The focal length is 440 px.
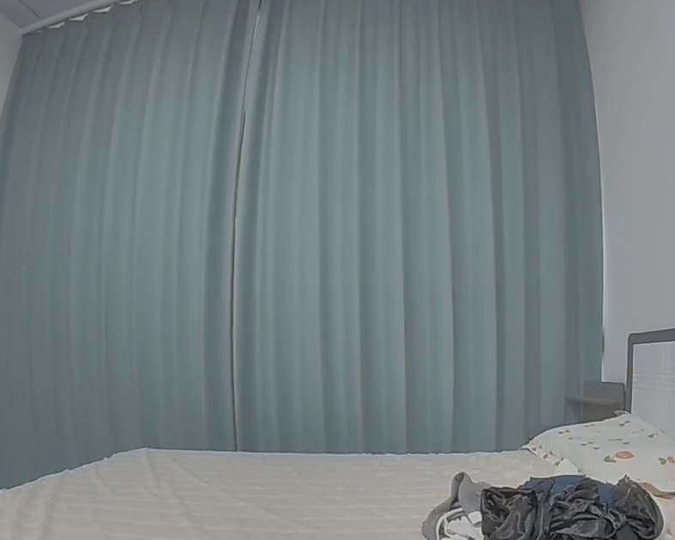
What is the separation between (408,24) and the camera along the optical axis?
7.407 feet

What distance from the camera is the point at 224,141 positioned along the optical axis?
2.237 m

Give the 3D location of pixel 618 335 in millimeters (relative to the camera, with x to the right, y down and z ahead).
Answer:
(1182, 220, 1644)

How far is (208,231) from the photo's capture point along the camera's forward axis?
7.054 feet

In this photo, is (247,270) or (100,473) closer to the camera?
(100,473)

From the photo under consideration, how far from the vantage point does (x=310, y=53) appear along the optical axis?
7.494 feet

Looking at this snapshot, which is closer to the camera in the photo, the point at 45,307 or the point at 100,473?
the point at 100,473

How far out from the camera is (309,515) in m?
0.856

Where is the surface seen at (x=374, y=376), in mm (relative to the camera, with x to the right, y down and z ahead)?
(156, 459, 1908)

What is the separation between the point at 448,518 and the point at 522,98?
6.722ft

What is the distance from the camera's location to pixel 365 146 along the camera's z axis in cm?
213.3

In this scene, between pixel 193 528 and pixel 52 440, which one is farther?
pixel 52 440

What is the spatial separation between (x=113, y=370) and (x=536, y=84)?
98.19 inches

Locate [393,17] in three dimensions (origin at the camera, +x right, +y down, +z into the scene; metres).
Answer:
(0.244, -1.328, 2.278)

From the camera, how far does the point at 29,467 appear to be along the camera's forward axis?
2.067m

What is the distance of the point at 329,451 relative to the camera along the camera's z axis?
1865 mm

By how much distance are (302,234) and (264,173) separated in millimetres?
358

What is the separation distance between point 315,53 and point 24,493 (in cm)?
220.4

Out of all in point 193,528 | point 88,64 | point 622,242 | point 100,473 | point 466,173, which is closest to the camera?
point 193,528

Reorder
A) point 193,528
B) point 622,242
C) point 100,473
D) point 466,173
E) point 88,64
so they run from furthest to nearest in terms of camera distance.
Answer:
1. point 88,64
2. point 466,173
3. point 622,242
4. point 100,473
5. point 193,528

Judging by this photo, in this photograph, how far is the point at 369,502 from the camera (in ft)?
3.079

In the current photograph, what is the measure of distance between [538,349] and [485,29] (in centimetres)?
166.1

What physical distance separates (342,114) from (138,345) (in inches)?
57.10
